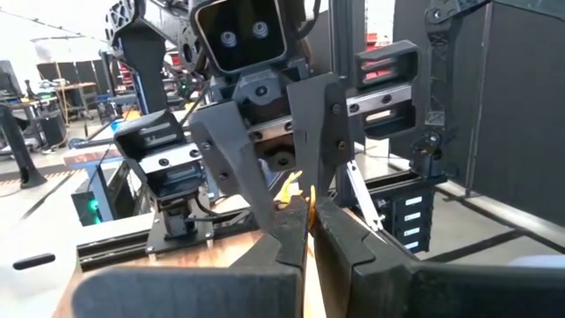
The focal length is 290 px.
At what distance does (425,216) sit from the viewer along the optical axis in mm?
701

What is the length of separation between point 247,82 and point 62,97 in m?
5.624

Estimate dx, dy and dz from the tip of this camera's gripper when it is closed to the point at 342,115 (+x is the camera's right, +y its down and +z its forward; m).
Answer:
(0.022, -0.045, 0.050)

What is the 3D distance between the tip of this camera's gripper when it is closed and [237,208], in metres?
0.572

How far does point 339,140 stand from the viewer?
168 millimetres

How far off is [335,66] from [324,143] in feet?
1.357

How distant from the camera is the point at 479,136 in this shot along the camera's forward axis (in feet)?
6.580

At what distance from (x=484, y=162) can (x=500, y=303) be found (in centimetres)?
242.2

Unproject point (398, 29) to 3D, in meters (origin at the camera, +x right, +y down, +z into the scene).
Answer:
(0.993, -1.147, 2.471)

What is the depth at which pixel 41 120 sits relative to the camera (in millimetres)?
4341

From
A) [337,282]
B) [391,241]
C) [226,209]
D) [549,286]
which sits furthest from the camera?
[226,209]

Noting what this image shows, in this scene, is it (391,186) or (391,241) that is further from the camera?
(391,186)

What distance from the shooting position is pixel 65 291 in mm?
406

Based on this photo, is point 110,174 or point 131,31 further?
point 110,174

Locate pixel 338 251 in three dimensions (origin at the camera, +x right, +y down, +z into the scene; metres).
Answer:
(0.013, 0.022, 0.069)

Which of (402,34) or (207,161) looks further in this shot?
(402,34)

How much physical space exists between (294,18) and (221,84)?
5.7cm

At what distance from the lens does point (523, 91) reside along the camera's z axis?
1.709 metres

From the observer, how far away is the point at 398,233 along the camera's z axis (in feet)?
2.275

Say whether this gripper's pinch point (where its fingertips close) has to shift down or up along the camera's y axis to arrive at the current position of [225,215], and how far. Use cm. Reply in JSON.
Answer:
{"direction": "down", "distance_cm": 9.7}

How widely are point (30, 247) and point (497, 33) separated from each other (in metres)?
2.391

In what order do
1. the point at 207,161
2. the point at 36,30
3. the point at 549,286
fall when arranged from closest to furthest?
the point at 549,286 → the point at 207,161 → the point at 36,30

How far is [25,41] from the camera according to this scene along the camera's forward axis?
4111mm

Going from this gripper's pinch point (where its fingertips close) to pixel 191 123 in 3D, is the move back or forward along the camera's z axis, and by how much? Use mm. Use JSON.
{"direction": "forward", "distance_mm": 44}

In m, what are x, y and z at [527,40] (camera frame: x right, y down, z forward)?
(1.406, -0.701, 1.638)

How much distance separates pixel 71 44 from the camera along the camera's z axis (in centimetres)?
438.3

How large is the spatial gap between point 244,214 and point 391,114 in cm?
47.2
